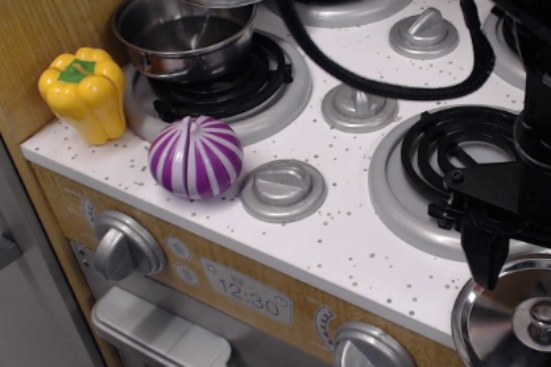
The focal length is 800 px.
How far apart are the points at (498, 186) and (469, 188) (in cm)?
1.3
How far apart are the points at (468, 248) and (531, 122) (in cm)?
8.6
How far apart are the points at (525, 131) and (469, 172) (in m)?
0.054
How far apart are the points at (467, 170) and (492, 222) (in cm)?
2.6
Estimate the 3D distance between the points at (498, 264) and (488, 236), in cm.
4.3
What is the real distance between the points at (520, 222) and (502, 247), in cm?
3.5
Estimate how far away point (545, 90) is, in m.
0.292
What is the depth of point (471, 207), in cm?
36.6
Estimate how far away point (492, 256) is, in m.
0.376
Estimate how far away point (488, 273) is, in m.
0.386
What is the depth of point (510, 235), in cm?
37.1
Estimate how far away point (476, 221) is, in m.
0.364
